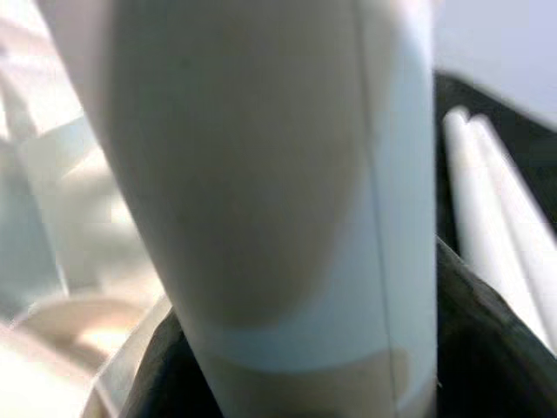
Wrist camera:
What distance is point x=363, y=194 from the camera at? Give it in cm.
5.2 centimetres, roughly.
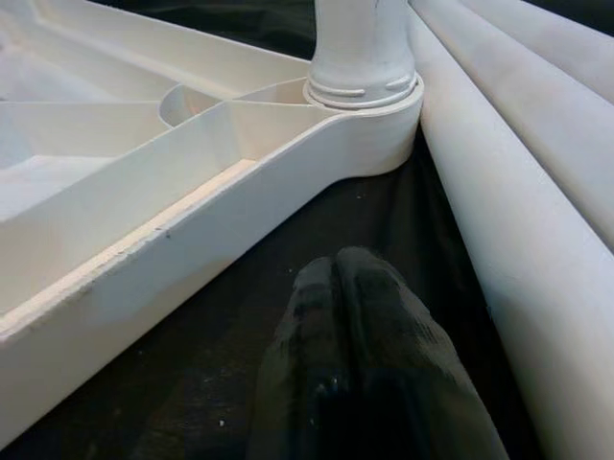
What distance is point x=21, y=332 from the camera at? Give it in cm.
8.9 centimetres, roughly.
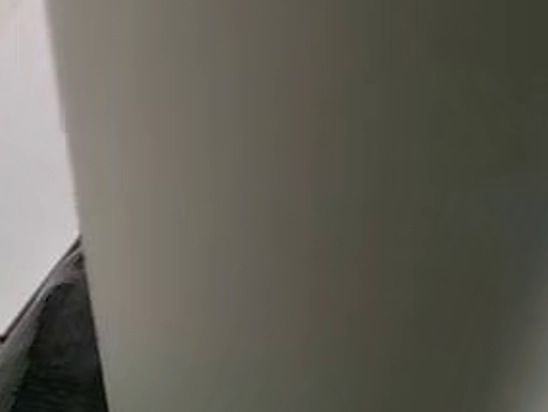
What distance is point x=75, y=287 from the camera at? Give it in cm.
7.4 centimetres, roughly.
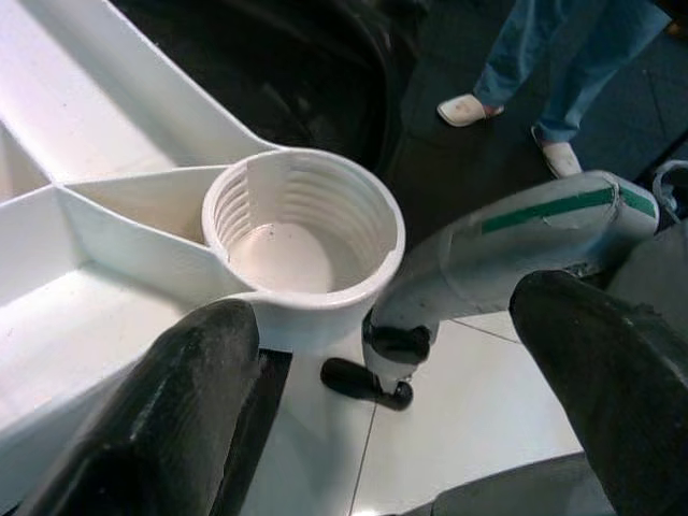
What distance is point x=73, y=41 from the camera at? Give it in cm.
19.3 centimetres, roughly.
